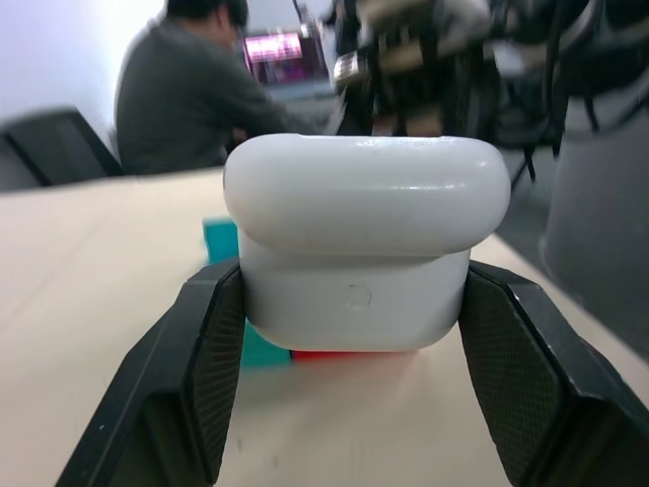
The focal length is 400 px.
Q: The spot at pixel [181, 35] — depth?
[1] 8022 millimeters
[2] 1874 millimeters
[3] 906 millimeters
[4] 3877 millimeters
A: [3]
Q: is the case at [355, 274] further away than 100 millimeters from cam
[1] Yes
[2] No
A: [2]
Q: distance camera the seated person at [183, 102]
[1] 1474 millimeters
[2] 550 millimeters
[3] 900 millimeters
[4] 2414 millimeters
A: [3]
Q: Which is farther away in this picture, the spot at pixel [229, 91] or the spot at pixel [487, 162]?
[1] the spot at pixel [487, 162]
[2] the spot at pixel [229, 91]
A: [2]
